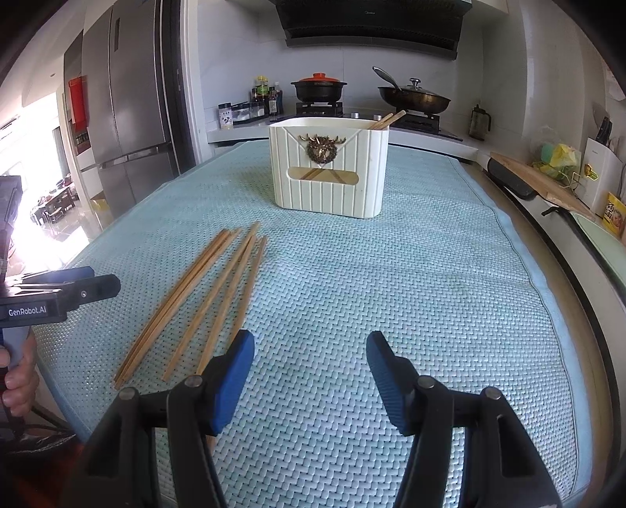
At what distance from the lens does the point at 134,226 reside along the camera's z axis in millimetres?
354

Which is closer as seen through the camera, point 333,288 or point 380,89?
point 333,288

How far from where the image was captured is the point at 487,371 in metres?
0.15

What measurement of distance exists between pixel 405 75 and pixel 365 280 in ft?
4.26

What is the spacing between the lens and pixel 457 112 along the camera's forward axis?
906 millimetres

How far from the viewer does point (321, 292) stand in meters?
0.23

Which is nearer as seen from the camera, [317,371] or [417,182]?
[317,371]

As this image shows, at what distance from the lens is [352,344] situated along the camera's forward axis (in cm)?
18.0

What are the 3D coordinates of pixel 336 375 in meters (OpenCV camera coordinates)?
(0.019, 0.076, 0.161)

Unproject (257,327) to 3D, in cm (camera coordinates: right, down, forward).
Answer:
(-4.3, 4.8, 19.4)

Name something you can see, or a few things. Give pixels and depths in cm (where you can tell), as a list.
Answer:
- range hood (372, 27)
- stove (319, 107): 87.3 cm
- steel fridge (129, 129): 78.9 cm
- cream ribbed plastic holder box (331, 172): 29.3 cm

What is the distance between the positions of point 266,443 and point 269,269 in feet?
0.54

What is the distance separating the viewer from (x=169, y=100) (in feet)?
2.17

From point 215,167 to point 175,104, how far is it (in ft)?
1.59

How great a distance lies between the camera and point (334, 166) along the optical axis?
28.4cm

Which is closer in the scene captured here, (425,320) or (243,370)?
(243,370)

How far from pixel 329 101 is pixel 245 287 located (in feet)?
3.31

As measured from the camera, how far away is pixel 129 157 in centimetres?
90.4
